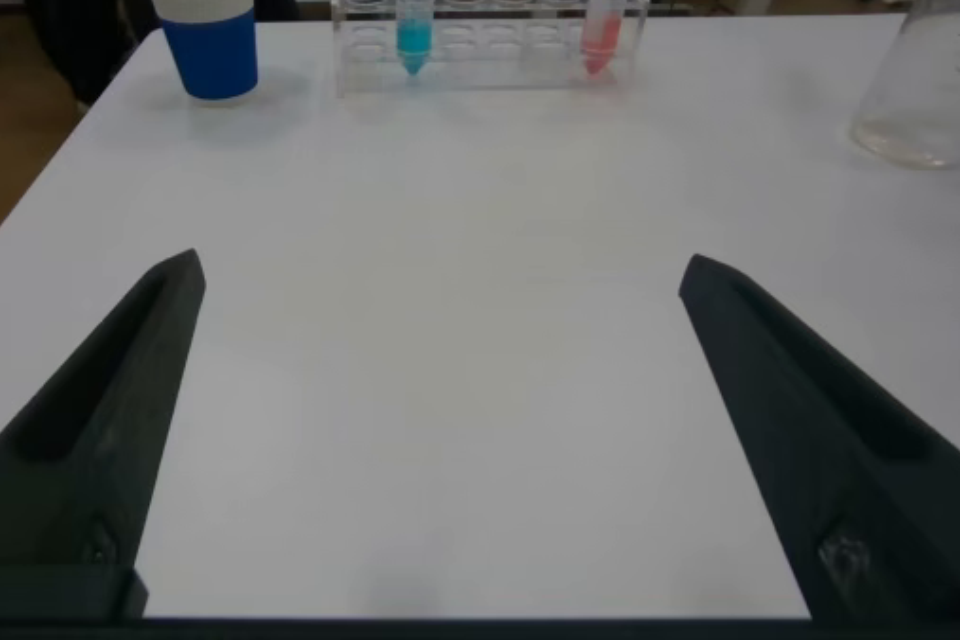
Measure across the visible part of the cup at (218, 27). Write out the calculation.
Physical size ~ 6.4 cm
Edges: (164, 31), (255, 26)
Size in the image = sqrt((255 - 164)**2 + (31 - 26)**2) = 91 px
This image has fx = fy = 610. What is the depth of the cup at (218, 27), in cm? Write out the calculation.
Distance from the camera = focal length * physical size / size in the image = 610 * 6.4 / 91 = 42.9 cm
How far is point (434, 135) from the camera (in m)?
0.446
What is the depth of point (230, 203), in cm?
38.8
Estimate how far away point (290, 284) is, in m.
0.332
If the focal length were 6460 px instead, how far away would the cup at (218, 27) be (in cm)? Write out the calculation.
Distance from the camera = focal length * physical size / size in the image = 6460 * 6.4 / 91 = 454.3 cm
